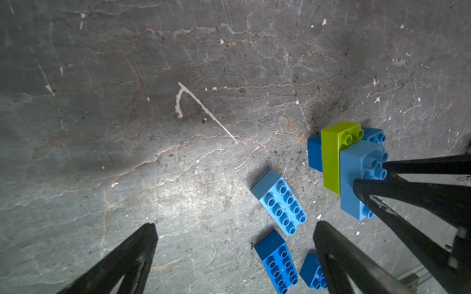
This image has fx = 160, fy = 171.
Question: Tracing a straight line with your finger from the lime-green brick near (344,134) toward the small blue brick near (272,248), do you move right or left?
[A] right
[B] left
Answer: B

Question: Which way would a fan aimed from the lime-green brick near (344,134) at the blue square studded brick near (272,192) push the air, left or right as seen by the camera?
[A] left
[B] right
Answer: A

